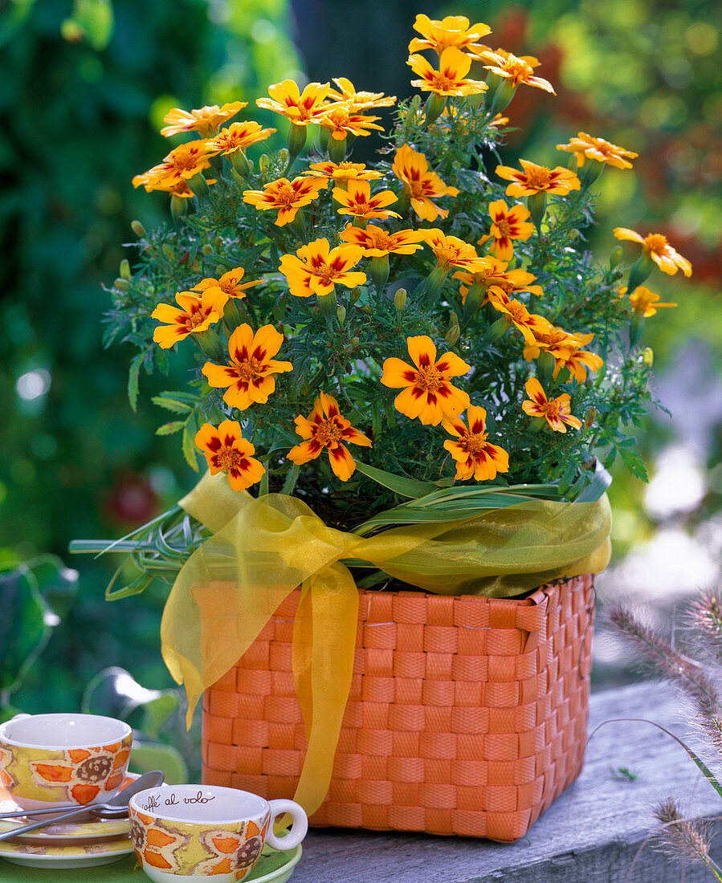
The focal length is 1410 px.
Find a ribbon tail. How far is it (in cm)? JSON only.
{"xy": [327, 677], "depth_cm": 73.2}
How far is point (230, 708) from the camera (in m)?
0.763
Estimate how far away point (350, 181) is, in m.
0.702
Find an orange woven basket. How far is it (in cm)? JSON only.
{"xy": [423, 713], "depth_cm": 74.1}
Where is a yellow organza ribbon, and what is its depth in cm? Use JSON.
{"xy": [331, 590], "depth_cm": 73.6}
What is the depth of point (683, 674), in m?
0.750
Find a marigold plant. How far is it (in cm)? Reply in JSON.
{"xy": [394, 293], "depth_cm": 72.2}
